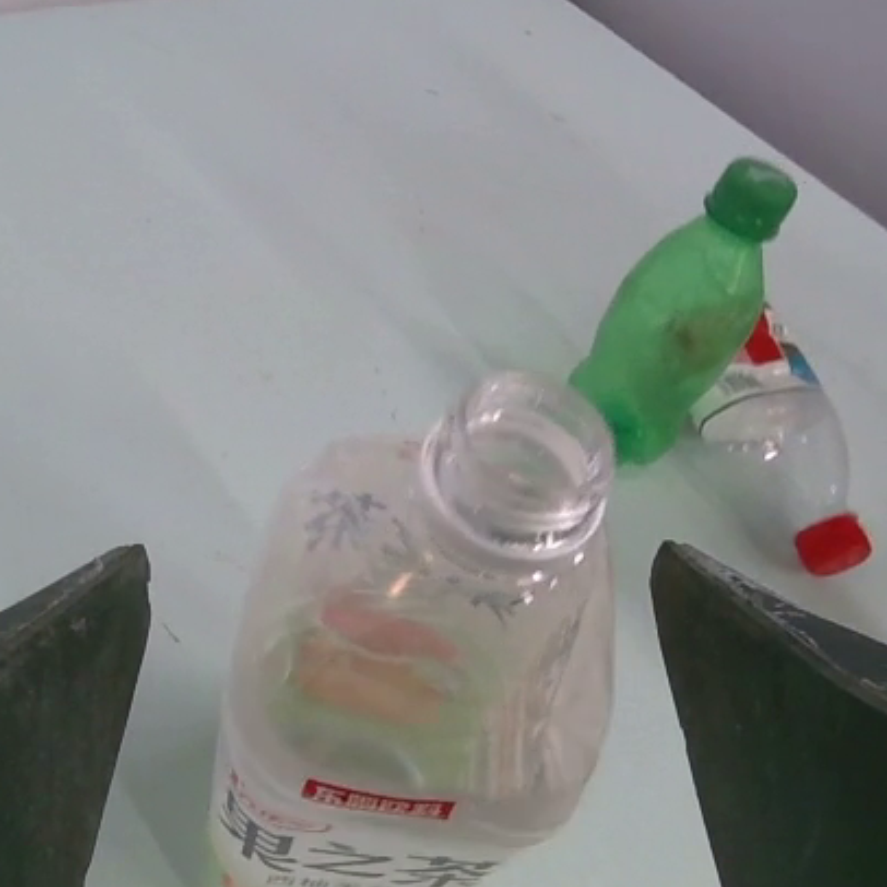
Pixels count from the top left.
Is the width of the green cap at <750, 199> over 70 millimetres?
nope
To end up at the green bottle at <689, 306>, does the slim bottle at <420, 691> have to move farther from the camera or closer to it?
farther
Hey, how would you shift the green cap at <750, 199> so it ends up where the slim bottle at <420, 691> is? Use the camera's left/right, up/down and forward/back. [mm]
129 millimetres left; 143 millimetres down; 177 millimetres back
